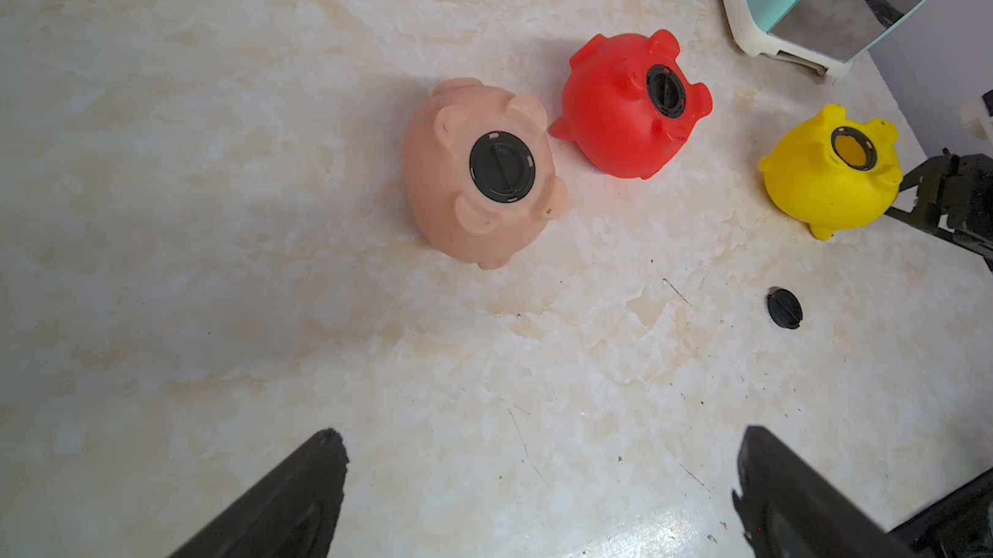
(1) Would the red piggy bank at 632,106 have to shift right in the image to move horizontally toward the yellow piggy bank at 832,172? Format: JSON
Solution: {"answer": "yes"}
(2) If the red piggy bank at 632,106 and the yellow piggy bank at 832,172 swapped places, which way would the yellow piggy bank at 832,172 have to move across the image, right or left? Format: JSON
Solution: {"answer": "left"}
